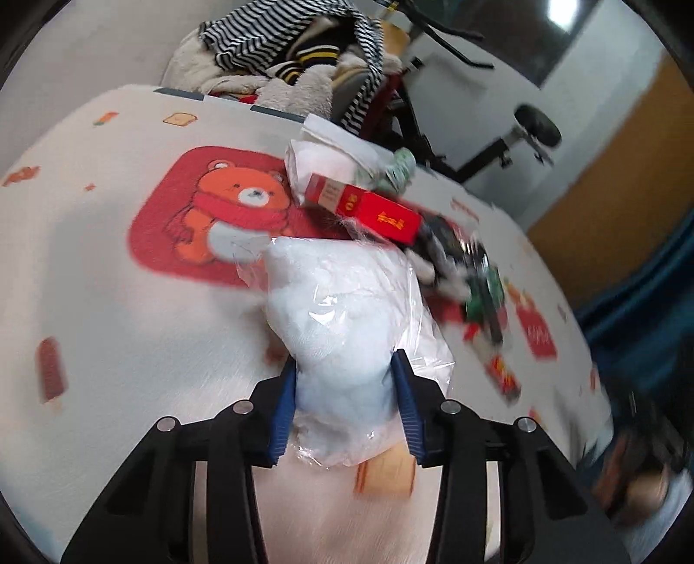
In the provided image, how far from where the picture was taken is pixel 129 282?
0.399ft

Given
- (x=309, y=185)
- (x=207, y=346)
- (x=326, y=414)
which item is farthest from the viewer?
(x=309, y=185)

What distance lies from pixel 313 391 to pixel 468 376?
14.9cm

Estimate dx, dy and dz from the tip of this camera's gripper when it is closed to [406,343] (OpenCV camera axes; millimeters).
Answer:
(28, -10, -12)

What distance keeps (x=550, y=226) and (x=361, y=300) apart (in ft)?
2.31

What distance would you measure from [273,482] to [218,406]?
46 mm

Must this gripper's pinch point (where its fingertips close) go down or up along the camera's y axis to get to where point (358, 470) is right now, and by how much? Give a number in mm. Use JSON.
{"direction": "down", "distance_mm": 63}

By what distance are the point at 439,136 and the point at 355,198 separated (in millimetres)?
1200

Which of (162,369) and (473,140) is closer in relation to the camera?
(162,369)

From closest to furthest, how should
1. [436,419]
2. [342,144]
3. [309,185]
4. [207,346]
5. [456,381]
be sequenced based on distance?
[436,419] → [207,346] → [456,381] → [309,185] → [342,144]

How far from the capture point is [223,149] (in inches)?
9.25

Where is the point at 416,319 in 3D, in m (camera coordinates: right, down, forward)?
(0.035, 0.015, 0.126)

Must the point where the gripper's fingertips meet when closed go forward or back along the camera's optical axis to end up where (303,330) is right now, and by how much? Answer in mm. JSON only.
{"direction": "back", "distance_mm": 27}

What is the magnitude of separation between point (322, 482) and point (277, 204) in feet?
0.68

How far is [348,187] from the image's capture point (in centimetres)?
16.4

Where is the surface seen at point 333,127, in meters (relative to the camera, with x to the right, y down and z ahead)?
(-0.011, -0.161, 0.232)

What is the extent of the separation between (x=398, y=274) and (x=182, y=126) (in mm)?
307

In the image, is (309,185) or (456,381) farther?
(309,185)

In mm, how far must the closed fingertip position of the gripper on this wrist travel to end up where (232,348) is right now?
61

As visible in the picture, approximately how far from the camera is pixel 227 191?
20.1cm

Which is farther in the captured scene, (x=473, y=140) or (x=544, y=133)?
(x=473, y=140)

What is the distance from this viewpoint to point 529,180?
2.958ft

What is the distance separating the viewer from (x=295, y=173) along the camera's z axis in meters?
0.22

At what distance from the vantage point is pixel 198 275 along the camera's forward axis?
147mm

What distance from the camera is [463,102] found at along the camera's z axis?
909mm

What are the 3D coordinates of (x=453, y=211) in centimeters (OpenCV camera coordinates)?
(17.0, -12.0, 38.2)

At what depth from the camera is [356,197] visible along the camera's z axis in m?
0.16
